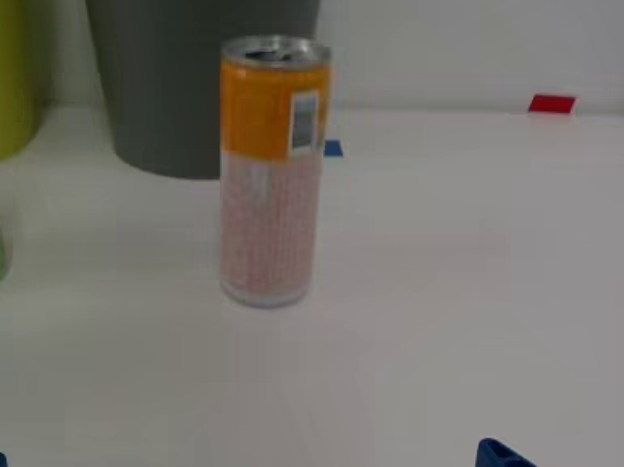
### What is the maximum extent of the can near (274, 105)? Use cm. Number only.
13.9

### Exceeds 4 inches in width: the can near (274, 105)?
no

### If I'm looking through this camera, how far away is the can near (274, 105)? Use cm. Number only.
28.3

